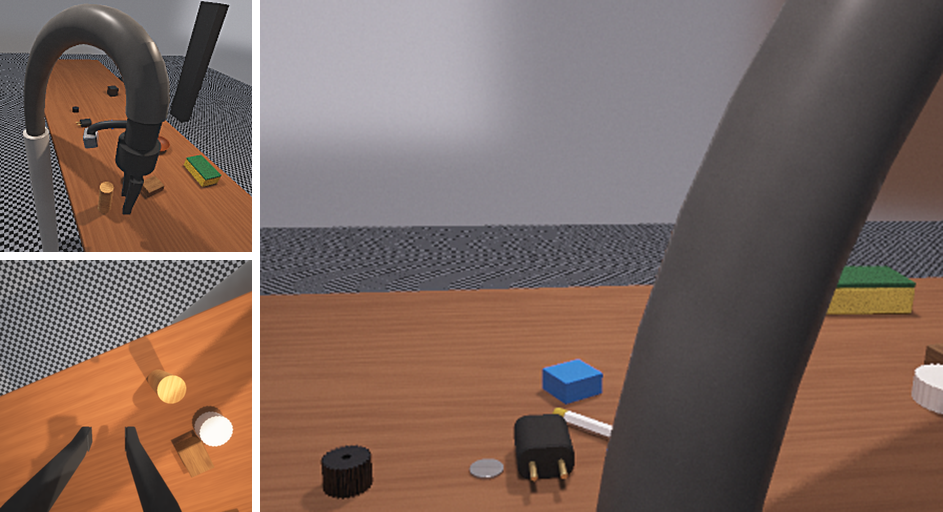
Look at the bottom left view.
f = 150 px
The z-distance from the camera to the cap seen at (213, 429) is 0.257 m.
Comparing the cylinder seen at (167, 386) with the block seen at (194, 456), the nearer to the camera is the cylinder.
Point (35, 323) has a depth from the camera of 1.067 m.
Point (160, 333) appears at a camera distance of 0.247 m.
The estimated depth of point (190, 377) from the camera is 0.261 m.
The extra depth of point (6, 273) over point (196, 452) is 0.743 m.
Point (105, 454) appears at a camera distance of 0.292 m.
